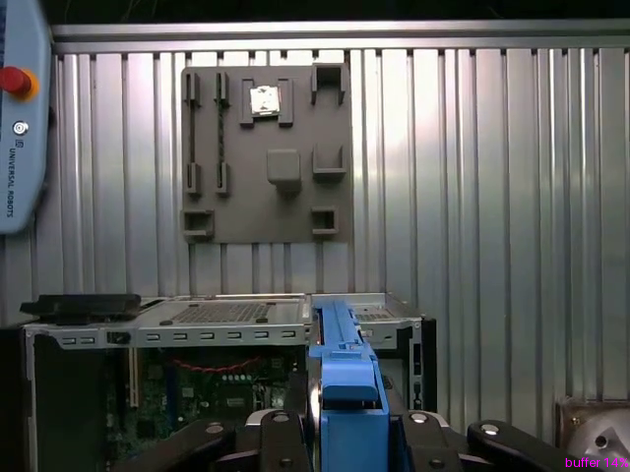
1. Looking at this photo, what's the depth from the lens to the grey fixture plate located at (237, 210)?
475 mm
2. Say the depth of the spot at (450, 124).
485 mm
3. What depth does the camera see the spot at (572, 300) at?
490 mm
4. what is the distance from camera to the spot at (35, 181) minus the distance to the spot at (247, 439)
339 mm
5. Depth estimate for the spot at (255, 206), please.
476 mm
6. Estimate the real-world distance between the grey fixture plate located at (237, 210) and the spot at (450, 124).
285 mm
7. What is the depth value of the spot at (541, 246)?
488 mm
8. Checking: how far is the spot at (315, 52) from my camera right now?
485 mm
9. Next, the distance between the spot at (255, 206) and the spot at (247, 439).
387 mm
